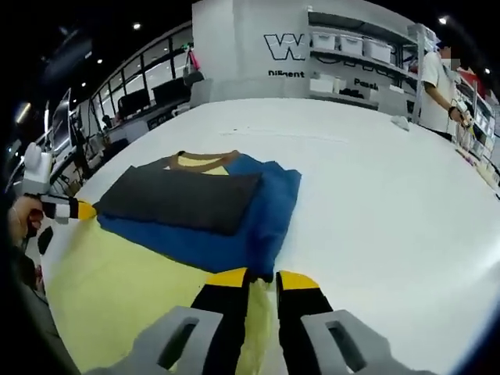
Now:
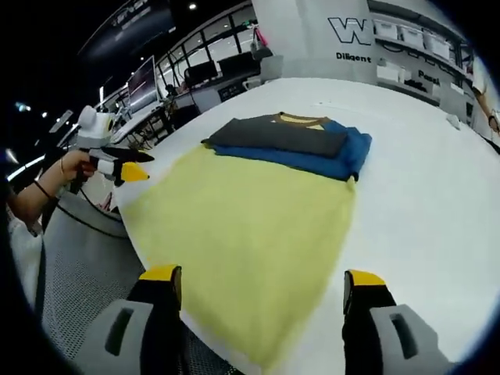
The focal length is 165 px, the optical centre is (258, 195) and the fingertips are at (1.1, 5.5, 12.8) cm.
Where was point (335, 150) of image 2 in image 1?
[238, 211]
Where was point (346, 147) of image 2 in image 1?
[258, 200]
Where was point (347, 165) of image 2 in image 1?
[256, 247]
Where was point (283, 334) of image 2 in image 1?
out of view
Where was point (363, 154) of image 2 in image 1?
[286, 216]
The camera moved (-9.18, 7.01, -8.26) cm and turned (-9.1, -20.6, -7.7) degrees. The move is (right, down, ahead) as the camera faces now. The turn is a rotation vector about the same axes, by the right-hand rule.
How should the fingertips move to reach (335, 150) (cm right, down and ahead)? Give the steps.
In image 1: (238, 211)
Lens distortion: too large to triangulate
Depth by eye: about 25.0 cm
Right of the camera: about 12.9 cm
Down from the camera: about -7.6 cm
Offset = (right, down, depth) - fingertips = (12.9, -7.6, 25.0) - (1.1, 5.5, 12.8) = (11.8, -13.1, 12.2) cm
Would the fingertips close on that exact spot? no
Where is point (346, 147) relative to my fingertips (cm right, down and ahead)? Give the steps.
In image 1: (258, 200)
Lens distortion: too large to triangulate
Depth by eye: about 25.0 cm
Right of the camera: about 15.2 cm
Down from the camera: about -8.4 cm
Offset = (right, down, depth) - fingertips = (15.2, -8.4, 25.0) - (1.1, 5.5, 12.8) = (14.1, -13.9, 12.2) cm
Would the fingertips close on that exact spot? no
